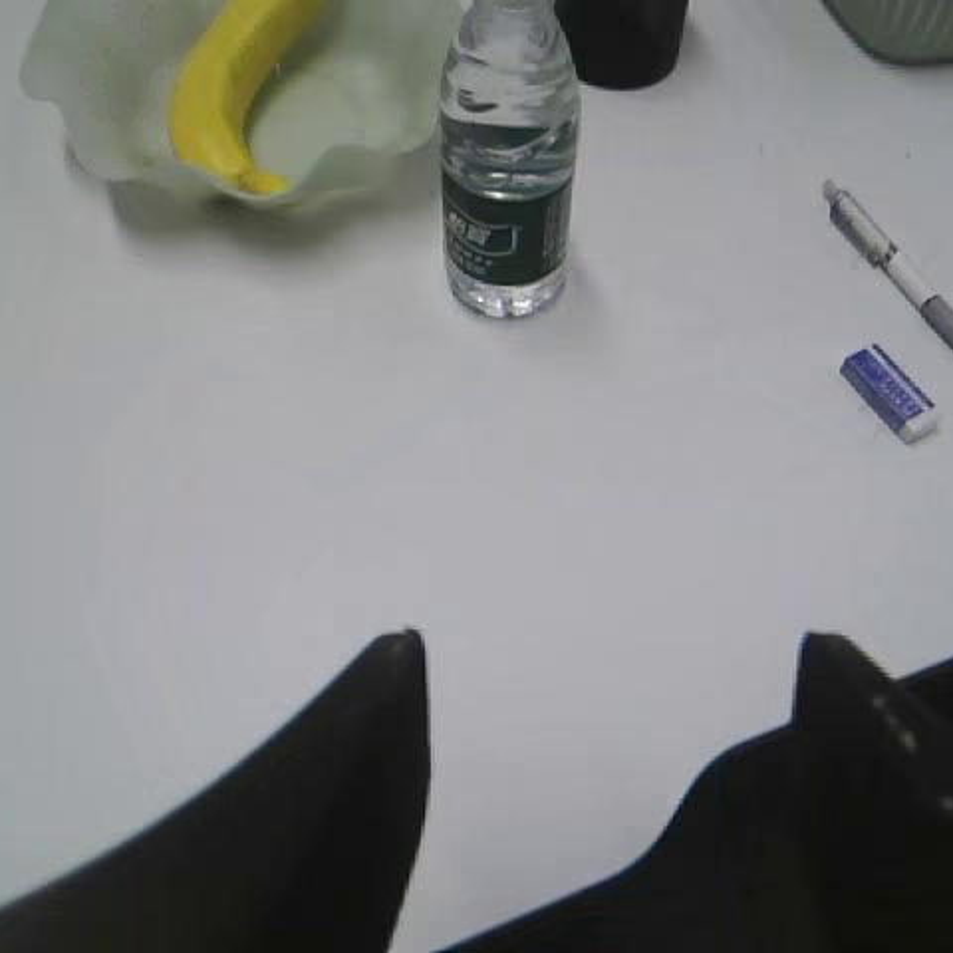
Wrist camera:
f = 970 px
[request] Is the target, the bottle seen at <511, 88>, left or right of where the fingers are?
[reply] From the hand's current position, the bottle seen at <511, 88> is to the left.
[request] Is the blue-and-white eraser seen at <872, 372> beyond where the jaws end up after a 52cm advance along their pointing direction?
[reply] Nope
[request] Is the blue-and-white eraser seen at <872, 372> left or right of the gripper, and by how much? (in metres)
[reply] To line the gripper up with the blue-and-white eraser seen at <872, 372>, it needs to move 0.130m right.
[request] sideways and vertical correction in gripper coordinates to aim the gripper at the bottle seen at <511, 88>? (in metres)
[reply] In the gripper's own frame, pointing the fingers straight at the bottle seen at <511, 88> calls for a shift of 0.034m left and 0.067m up.
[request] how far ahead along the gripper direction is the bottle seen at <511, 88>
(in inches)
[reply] Ignoring sideways offset, the bottle seen at <511, 88> is ahead of the fingertips along the tool axis by 11.8in.
